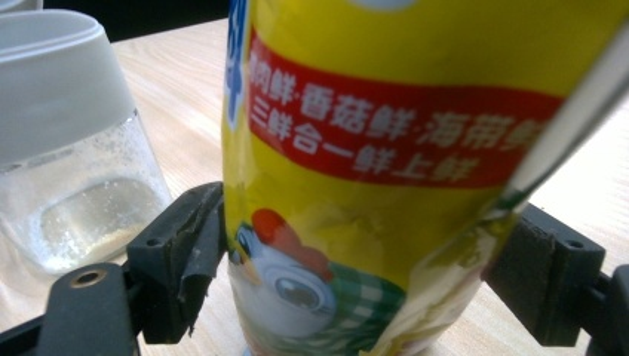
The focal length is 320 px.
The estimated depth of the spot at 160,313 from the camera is 0.066 meters.
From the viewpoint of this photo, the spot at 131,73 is 0.379 meters away.
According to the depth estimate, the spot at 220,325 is 0.141 meters from the camera.
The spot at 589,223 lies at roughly 0.183 meters from the camera.
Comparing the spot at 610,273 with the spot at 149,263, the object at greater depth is the spot at 610,273.
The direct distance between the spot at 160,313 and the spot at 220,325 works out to 0.084 meters.
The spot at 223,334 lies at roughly 0.138 meters from the camera.
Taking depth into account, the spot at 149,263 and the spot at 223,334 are 0.090 meters apart.
